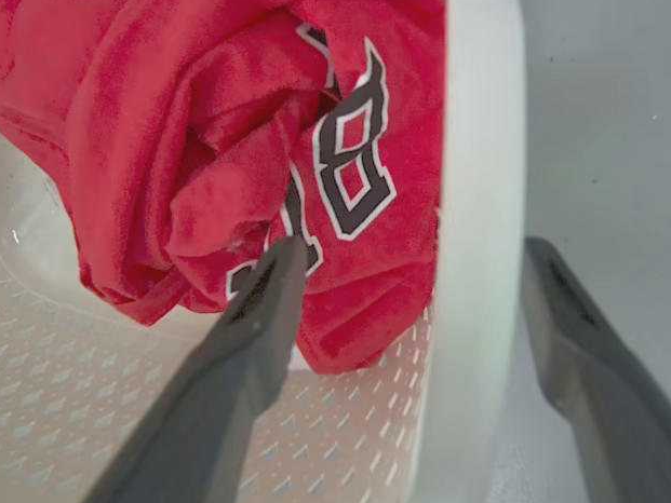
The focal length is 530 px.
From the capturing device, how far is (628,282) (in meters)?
0.22

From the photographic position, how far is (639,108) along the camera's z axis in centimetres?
19.9

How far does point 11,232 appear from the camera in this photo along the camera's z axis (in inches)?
11.92

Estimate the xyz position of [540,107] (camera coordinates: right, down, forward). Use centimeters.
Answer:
(8.6, -6.1, 21.3)

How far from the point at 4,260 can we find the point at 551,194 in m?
0.28

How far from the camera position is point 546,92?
0.21m

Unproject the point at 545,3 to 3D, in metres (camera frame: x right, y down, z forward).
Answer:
(0.084, -0.101, 0.202)

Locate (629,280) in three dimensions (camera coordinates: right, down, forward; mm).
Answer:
(127, 13, 218)

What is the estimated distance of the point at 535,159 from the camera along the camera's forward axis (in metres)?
0.22

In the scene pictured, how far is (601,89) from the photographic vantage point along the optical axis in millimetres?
202

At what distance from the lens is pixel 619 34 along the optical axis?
0.19 meters

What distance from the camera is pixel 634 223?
21.1 cm

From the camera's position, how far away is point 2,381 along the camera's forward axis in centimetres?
26.1
